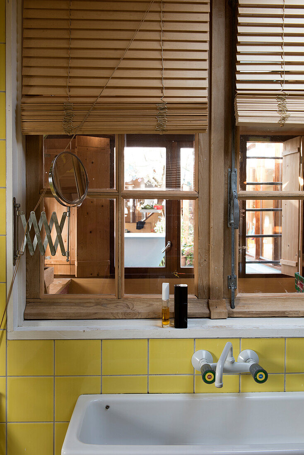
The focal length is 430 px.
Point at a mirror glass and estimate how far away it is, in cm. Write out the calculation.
Pixel: (68, 179)
Endpoints: (63, 151), (73, 206)
Apparent span = sqrt((73 - 63)^2 + (206 - 151)^2) = 56 px
True span ≈ 17.9 cm
Distance = focal length * true span / apparent span = 430 * 17.9 / 56 = 137.4 cm
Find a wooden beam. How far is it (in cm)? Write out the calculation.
Pixel: (106, 308)
Endpoints: (25, 309), (207, 308)
Apparent span = sqrt((207 - 25)^2 + (309 - 308)^2) = 182 px
True span ≈ 62.1 cm
Distance = focal length * true span / apparent span = 430 * 62.1 / 182 = 146.7 cm
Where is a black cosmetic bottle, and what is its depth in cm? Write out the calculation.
Pixel: (180, 306)
Endpoints: (180, 328), (181, 284)
Apparent span = sqrt((181 - 180)^2 + (328 - 284)^2) = 44 px
True span ≈ 14.1 cm
Distance = focal length * true span / apparent span = 430 * 14.1 / 44 = 137.8 cm
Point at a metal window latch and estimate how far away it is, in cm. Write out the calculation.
Pixel: (232, 224)
Endpoints: (233, 151), (233, 308)
Apparent span = 308 - 151 = 157 px
True span ≈ 53.8 cm
Distance = focal length * true span / apparent span = 430 * 53.8 / 157 = 147.4 cm
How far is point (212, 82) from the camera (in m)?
1.479
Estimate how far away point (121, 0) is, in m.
1.408
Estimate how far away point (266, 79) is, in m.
1.430
